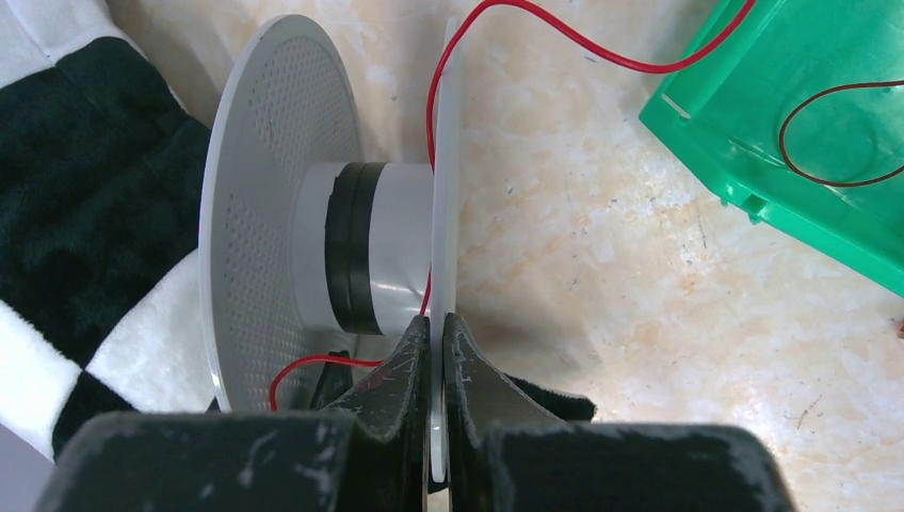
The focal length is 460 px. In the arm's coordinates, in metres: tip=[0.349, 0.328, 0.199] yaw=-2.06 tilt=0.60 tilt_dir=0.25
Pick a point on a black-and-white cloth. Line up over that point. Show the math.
Black-and-white cloth: pixel (101, 139)
Where the gripper would land: (561, 185)
Offset right in the picture ~ -0.250 m
Offset up in the picture ~ 0.030 m
Picture right, in the arm's axes = (cos(yaw), sin(yaw)) = (cos(-2.06), sin(-2.06)) = (-0.470, -0.883)
Picture up, in the arm's axes = (-sin(yaw), cos(yaw)) = (0.883, -0.470)
Move = offset right * picture right + offset up * picture up = -0.250 * (-0.470, -0.883) + 0.030 * (0.883, -0.470) = (0.144, 0.207) m
New position = tip + move = (0.349, 0.328) + (0.144, 0.207) = (0.493, 0.535) m
Length of the move = sqrt(0.144**2 + 0.207**2) = 0.252 m
Lined up already (within 0.02 m)? 0.252 >= 0.02, so no
